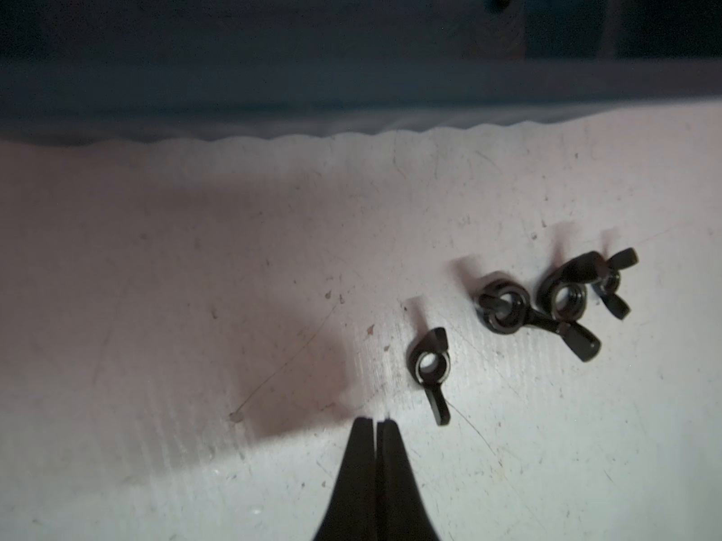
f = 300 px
How far is point column 527, row 220 located from the table at column 130, row 327?
[A] 9.7 centimeters
[B] 14.4 centimeters
[B]

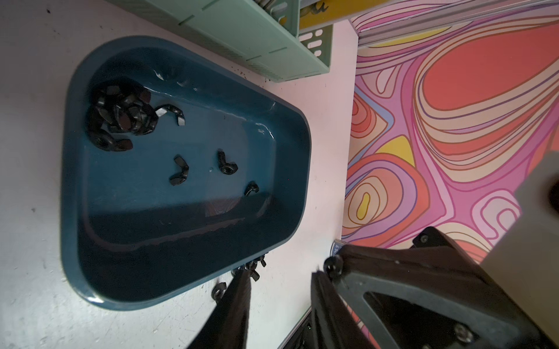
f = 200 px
How far is point column 72, row 49 located from the box at column 73, row 187?
[A] 17.0 centimeters
[B] 6.1 centimeters
[C] 10.2 centimeters
[C]

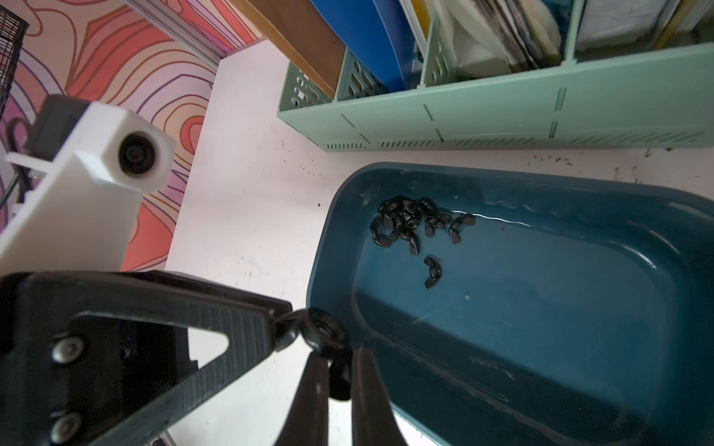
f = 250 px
How far is point column 404, row 427 located from the storage box at column 560, row 301?
[A] 8.1 centimeters
[B] 4.0 centimeters
[C] 16.5 centimeters
[C]

